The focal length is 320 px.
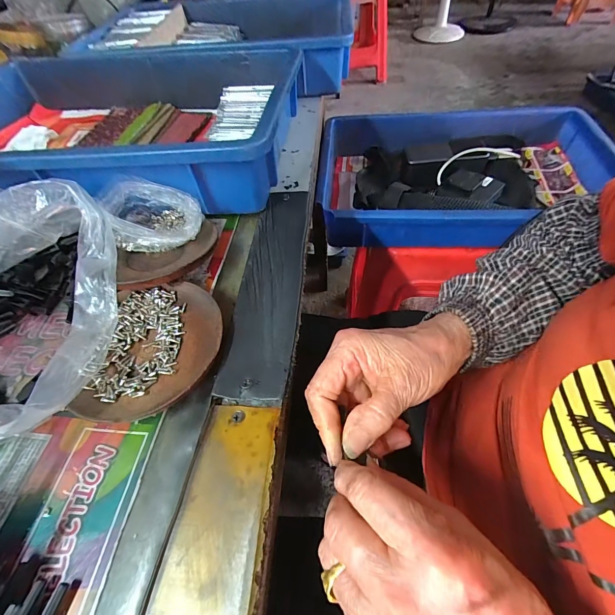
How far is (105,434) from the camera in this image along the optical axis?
211 millimetres

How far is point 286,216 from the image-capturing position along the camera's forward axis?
324 mm

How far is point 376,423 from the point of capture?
187 mm

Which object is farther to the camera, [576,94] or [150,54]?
[576,94]

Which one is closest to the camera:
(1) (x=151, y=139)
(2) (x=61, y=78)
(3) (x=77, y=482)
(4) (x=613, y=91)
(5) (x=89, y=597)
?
(5) (x=89, y=597)

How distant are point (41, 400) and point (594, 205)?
44.3 centimetres

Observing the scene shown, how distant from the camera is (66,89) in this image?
0.488 m

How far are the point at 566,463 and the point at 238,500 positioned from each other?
18.7cm

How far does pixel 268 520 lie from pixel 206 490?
39mm

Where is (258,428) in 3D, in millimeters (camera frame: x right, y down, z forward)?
(-32, 79, 208)

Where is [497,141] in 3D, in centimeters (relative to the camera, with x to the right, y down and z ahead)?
(34.6, -30.3, 58.6)

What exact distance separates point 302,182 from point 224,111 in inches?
7.09

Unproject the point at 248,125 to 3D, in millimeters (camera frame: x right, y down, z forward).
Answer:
(-78, -241, 425)

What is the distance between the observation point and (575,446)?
17.9 cm

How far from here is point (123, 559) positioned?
16.9 centimetres

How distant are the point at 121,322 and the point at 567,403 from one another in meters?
0.308

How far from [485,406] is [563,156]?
1.786 feet

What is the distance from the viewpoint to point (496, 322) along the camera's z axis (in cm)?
24.5

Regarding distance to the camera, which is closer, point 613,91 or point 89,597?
point 89,597

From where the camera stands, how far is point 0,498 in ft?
0.633

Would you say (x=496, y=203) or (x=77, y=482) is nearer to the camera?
(x=77, y=482)

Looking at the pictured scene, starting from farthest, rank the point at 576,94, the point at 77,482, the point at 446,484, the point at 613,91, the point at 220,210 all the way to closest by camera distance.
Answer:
the point at 576,94 → the point at 613,91 → the point at 220,210 → the point at 446,484 → the point at 77,482

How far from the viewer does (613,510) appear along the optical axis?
6.23 inches
